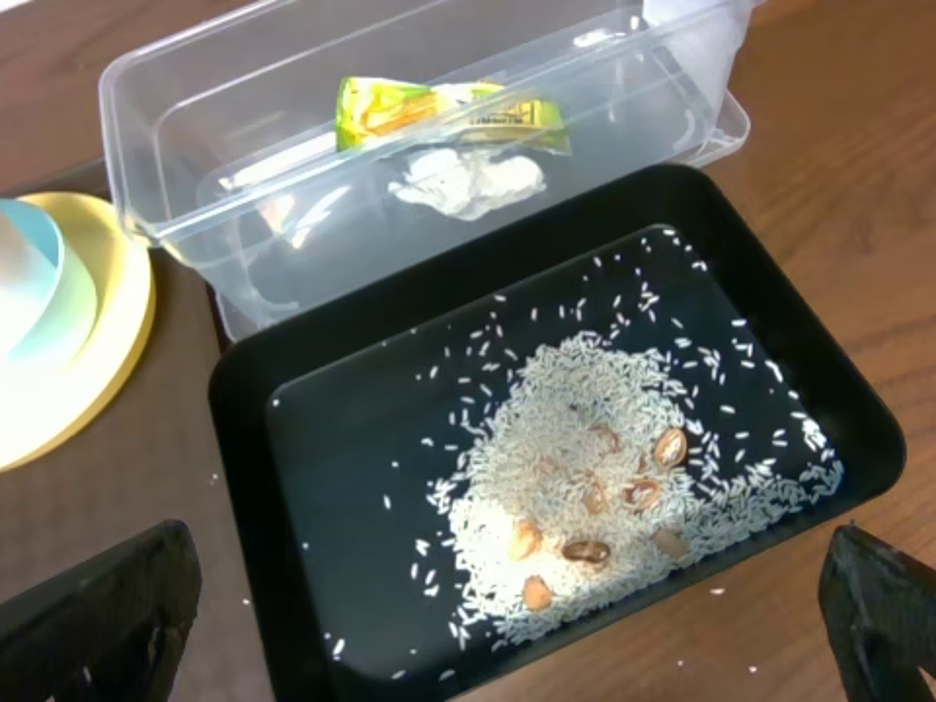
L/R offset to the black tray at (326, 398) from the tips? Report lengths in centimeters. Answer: 9.2 to the left
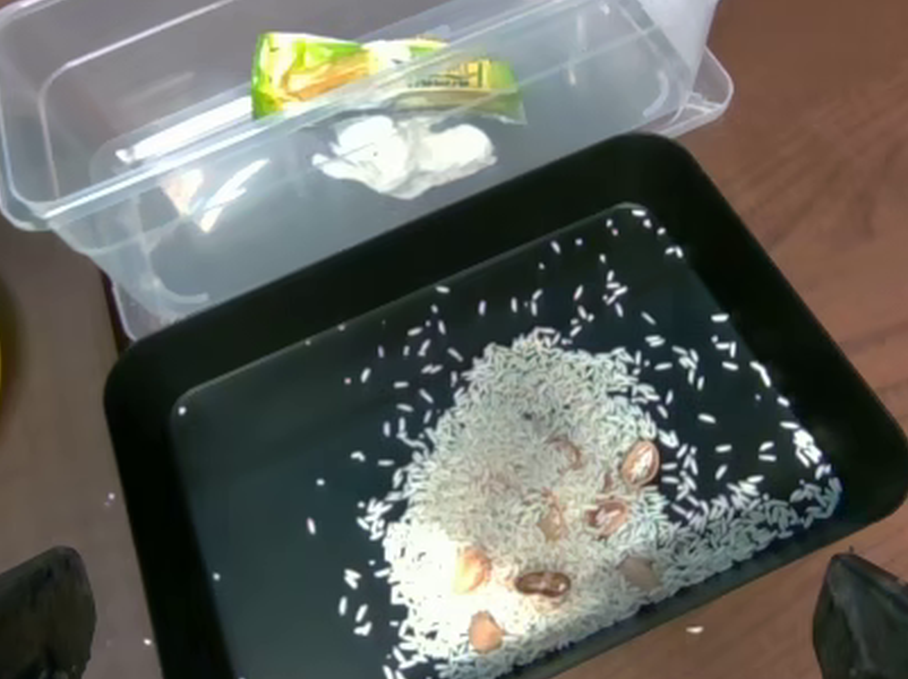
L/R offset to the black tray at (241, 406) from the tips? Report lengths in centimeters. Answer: 9.2 to the left
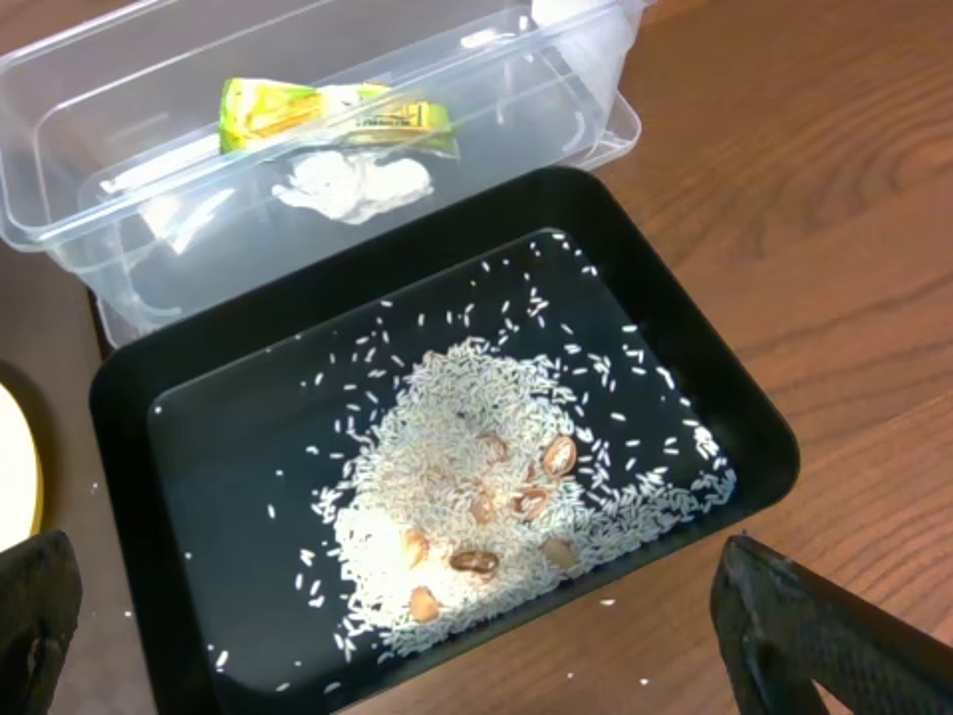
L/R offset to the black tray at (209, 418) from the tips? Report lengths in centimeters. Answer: 9.1 to the left
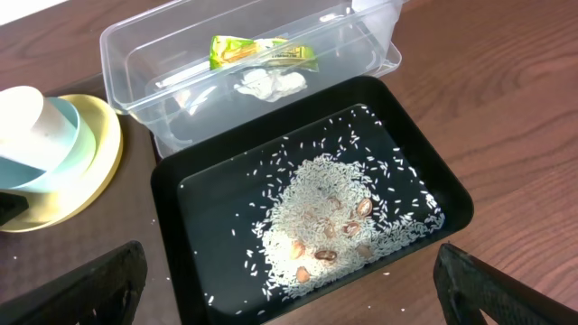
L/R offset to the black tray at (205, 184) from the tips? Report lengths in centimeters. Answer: 9.2 to the left
